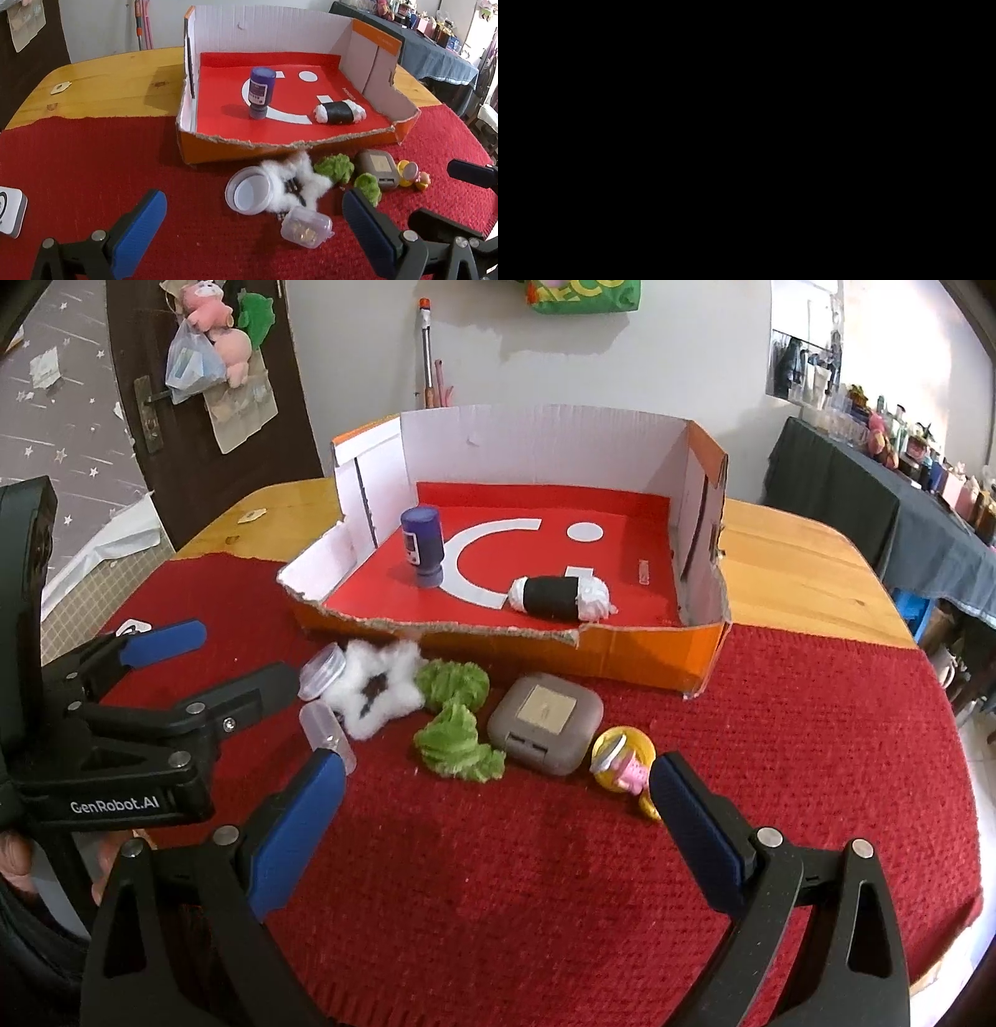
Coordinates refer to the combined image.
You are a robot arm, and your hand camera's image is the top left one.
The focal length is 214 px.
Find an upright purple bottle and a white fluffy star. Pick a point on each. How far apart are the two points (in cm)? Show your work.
Upright purple bottle: at (261, 92), depth ≈ 22.3 cm
White fluffy star: at (303, 182), depth ≈ 18.0 cm
Offset across the image ≈ 9.2 cm
Depth offset = 22.3 − 18.0 = 4.3 cm
Distance = √(offset across the image² + depth offset²) = √(9.2² + 4.3²) = 10.2 cm
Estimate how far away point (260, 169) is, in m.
0.174
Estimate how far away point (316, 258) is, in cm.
13.9
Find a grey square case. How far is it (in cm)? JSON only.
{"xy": [379, 168], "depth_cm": 18.6}
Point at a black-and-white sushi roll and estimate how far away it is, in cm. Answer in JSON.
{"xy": [339, 112], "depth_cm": 24.5}
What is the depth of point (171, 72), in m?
0.339
